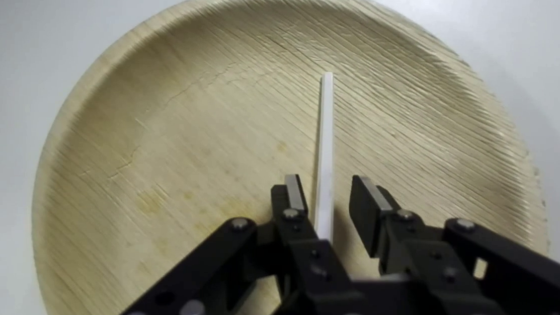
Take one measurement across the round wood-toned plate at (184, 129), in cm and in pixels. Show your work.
Real span ≈ 22.8 cm
Edge pixels: (35, 186), (496, 100)
Apparent span = √((496 - 35)² + (186 - 100)²) = 469 px
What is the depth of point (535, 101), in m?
0.20
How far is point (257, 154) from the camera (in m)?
0.20
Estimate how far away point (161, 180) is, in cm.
20.2
